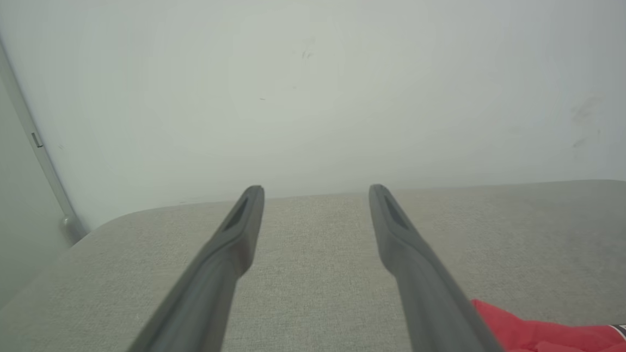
Tell me the depth offset from the spot at (x=531, y=56) to the spot at (x=154, y=201). Use mm. Roughly is fine.
Answer: It's 141 millimetres deeper.
Is the spot at (x=105, y=104) at less than 320 millimetres from the camera? Return a boolean.
Answer: False
How much distance separates the camera from the spot at (x=263, y=346)? Use mm. Roughly is fine.
Answer: It's roughly 236 millimetres from the lens.
Now determine: the spot at (x=214, y=19) or the spot at (x=495, y=193), which is farther from the camera?
Answer: The spot at (x=214, y=19).
Is the spot at (x=307, y=329) at less than 500 millimetres from the camera? Return a boolean.
Answer: True
